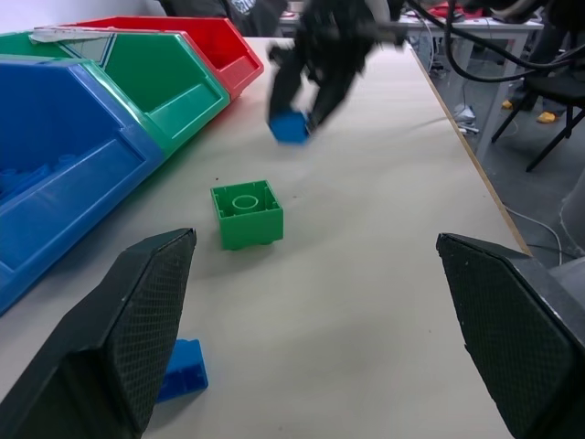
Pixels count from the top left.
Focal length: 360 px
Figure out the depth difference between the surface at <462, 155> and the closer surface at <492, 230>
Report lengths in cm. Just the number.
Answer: 7.9
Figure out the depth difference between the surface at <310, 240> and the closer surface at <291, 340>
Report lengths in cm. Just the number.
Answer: 5.4
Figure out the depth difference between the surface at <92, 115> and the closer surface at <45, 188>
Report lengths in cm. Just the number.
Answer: 4.7
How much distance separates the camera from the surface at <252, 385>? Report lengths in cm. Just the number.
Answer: 12.7
